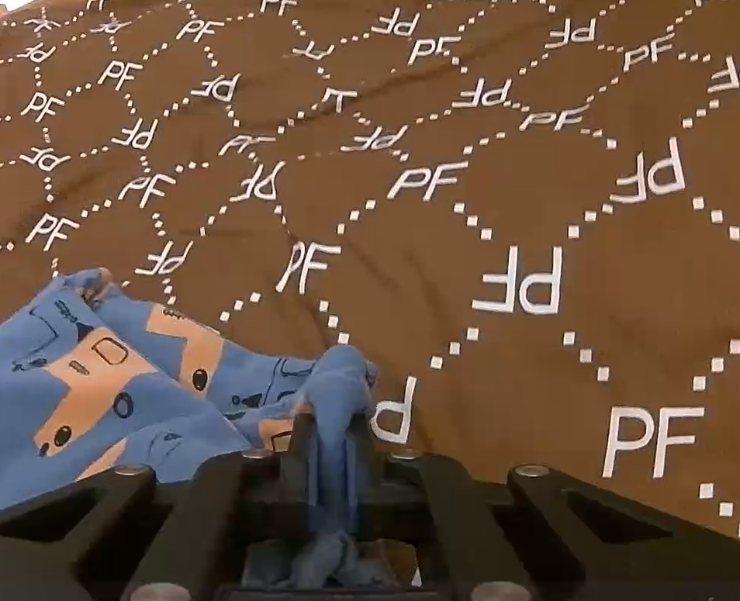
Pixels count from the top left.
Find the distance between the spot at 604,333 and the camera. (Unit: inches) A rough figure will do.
8 inches, roughly.

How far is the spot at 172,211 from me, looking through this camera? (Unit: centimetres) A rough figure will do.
About 34 centimetres.

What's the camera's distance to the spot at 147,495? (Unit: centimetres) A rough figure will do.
Close to 8 centimetres.

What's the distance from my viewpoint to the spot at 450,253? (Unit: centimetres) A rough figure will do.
About 23 centimetres.

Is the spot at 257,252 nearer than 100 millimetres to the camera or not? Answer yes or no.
no

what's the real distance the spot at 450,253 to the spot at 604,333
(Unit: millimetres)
Around 71 millimetres, point to point.

